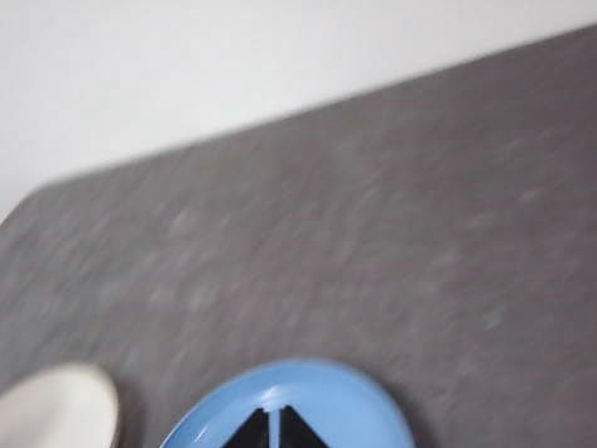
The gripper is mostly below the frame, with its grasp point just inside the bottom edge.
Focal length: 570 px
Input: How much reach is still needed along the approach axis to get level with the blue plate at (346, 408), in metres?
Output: 0.236
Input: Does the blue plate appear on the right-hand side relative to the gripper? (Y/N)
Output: Y
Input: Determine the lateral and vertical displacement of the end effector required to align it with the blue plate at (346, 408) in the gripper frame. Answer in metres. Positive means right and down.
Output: (0.052, 0.149)
